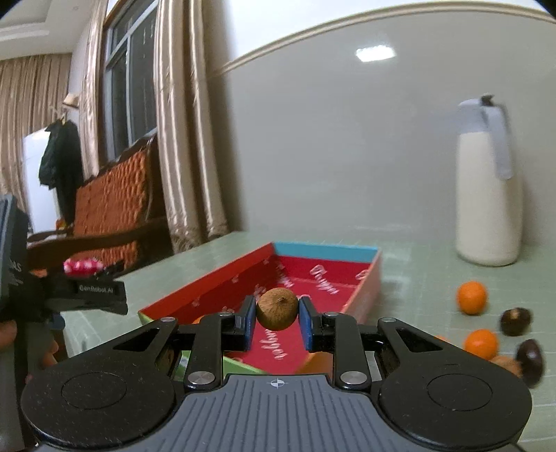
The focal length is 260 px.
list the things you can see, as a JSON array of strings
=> ["black gripper", "red open box", "round golden-brown object", "orange round fruits", "dark round fruits", "white jug", "table", "wooden seat", "curtains", "window"]
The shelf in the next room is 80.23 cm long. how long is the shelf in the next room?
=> 80.23 cm
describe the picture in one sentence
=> A black gripper reaches over a table in a room, with an open container, some round fruit-like items and a white jug-like object in view.
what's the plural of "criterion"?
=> criteria
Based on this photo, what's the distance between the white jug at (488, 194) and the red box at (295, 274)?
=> ~32.1 centimetres.
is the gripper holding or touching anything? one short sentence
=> It appears to be holding a small round golden-brown object between its fingertips.
